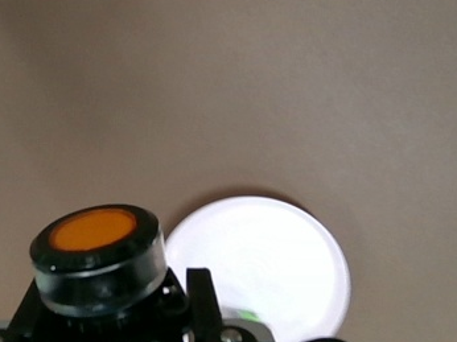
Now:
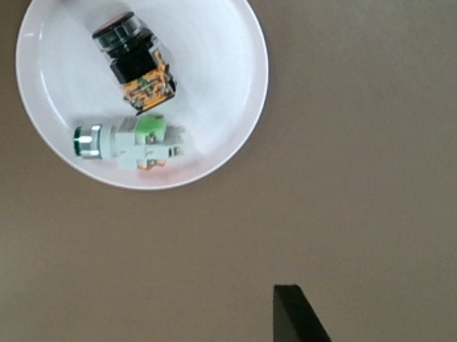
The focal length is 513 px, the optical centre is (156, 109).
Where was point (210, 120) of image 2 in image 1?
[291, 325]
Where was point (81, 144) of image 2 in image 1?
hidden
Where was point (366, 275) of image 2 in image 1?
out of view
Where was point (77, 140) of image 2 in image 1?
hidden
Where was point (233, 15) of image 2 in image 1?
[326, 258]
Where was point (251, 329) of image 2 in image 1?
out of view
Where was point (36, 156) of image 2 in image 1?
hidden
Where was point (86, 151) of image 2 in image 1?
hidden
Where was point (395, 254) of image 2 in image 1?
out of view
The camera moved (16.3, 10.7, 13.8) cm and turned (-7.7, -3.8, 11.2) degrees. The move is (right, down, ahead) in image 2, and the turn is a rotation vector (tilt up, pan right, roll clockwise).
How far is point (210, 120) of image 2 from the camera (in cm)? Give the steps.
Same point in image 1: (291, 325)
Lens distortion: small
Without the rotation = (291, 325) rotated by (7.7, 3.8, -11.2) degrees = (354, 220)
Parallax in x = 354 - 210 = 144 px
Pixels from centre = 354 - 156 = 198 px
Depth = (focal length × move right - pixels from centre × move ahead) / parallax = (513 × 16.3 - 198 × 13.8) / 144 = (8361.9 - 2732.4) / 144 = 5629.5 / 144 = 39.1 cm
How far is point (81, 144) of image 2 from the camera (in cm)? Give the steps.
Same point in image 1: hidden, so can't triangulate
Depth by eye ≈ 38.1 cm
